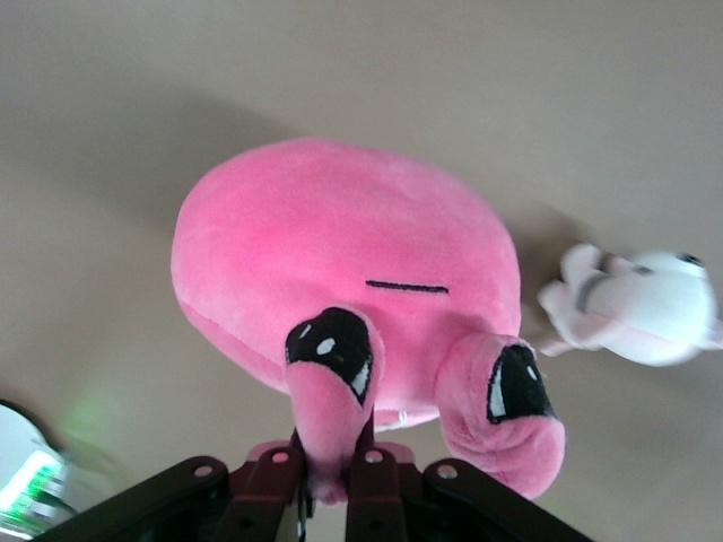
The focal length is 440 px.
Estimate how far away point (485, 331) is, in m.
0.175
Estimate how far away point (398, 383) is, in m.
0.171
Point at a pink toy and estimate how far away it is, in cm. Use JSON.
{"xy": [347, 271], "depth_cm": 16.6}
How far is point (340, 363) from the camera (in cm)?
12.6
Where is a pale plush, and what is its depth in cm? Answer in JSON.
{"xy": [644, 307], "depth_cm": 39.6}
